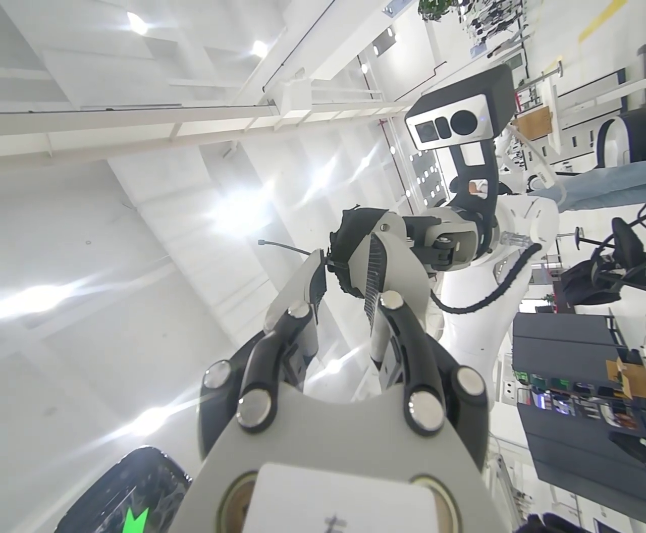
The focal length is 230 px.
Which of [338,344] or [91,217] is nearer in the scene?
[91,217]

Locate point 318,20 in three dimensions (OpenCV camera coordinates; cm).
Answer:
(-44.2, -413.3, 408.1)

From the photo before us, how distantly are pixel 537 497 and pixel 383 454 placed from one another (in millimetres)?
8192

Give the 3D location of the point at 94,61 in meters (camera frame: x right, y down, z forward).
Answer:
(-3.279, -2.482, 2.947)

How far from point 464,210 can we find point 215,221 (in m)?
4.947

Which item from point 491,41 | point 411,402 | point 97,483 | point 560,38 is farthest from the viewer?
point 491,41

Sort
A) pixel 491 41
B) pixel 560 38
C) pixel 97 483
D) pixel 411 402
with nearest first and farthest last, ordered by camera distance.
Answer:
pixel 411 402, pixel 97 483, pixel 560 38, pixel 491 41

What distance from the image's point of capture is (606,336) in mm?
3667

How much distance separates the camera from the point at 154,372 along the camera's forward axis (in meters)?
3.860

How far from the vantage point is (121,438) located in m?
3.205

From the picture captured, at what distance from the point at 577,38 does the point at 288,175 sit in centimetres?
503.0

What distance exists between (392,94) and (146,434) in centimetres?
938.8

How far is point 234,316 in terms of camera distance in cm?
455.8

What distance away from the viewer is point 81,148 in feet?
10.189

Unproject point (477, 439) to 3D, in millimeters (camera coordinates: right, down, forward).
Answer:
(34, 48, 57)

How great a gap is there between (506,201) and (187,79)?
536.3 cm

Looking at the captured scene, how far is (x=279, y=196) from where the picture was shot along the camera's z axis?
5152 millimetres

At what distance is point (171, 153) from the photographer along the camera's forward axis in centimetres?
396.5

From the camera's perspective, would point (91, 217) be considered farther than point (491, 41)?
No

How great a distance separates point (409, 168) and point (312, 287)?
7694 millimetres

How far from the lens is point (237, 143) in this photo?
185.51 inches

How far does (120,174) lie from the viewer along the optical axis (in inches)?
141.68

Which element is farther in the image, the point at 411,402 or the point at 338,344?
the point at 338,344
